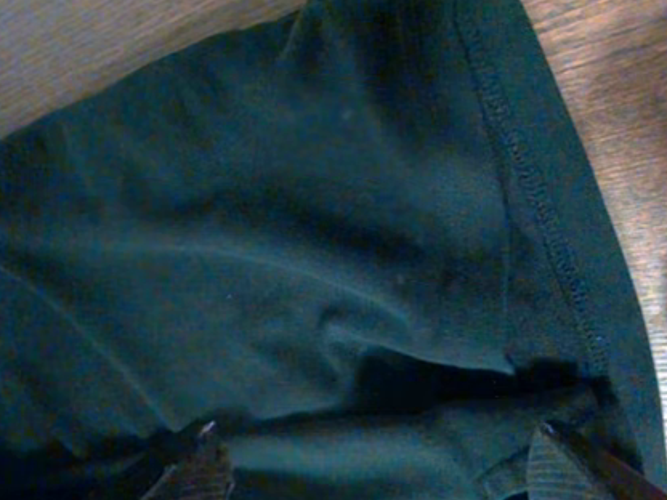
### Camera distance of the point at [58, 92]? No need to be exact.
About 24 cm.

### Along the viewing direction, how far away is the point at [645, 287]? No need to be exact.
About 15 cm.

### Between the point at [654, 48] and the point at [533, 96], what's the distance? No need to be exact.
About 3 cm.

